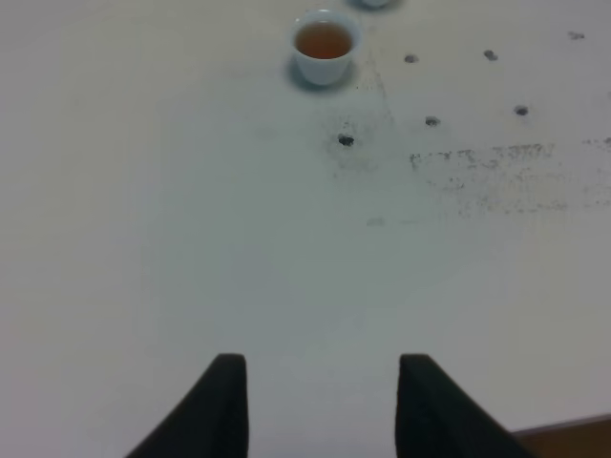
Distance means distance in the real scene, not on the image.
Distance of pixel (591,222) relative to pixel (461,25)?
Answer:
20.5 cm
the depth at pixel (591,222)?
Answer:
38.0 cm
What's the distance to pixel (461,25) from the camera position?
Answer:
48.6 cm
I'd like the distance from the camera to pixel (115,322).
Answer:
34.1 cm
